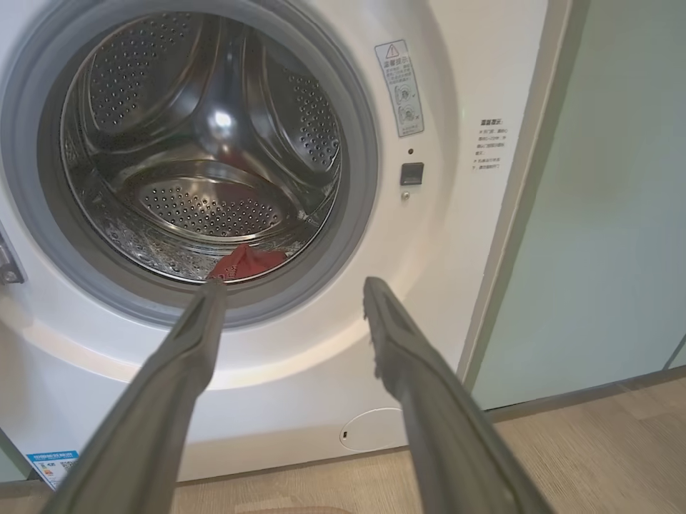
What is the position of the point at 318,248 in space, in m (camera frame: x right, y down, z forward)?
(-0.028, -0.010, 0.389)

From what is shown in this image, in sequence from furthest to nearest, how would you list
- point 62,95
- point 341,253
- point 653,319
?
point 653,319 → point 341,253 → point 62,95

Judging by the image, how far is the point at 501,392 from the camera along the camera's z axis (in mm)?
577

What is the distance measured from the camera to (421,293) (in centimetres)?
41.4

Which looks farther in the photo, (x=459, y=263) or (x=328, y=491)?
(x=328, y=491)

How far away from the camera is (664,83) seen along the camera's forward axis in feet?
1.184

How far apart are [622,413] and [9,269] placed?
96.4 cm

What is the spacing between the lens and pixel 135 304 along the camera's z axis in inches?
14.02

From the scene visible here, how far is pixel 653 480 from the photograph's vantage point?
0.585m

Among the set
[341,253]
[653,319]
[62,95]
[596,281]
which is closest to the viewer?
[62,95]

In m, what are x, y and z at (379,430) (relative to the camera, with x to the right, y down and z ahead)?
(0.053, 0.263, 0.548)

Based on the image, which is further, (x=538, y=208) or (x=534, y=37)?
(x=538, y=208)

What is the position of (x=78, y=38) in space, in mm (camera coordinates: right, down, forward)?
(-192, -160, 228)

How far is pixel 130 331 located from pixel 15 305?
114 millimetres

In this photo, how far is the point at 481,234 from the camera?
39.1 centimetres

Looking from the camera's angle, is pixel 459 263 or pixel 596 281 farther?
pixel 596 281

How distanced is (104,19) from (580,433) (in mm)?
874

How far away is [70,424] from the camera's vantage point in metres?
0.403

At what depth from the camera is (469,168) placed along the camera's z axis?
0.343 m

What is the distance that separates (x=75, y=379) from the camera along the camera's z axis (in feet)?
1.207

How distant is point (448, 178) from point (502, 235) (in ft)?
0.364

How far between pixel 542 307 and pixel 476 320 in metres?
0.090

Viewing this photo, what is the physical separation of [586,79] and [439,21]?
6.40 inches
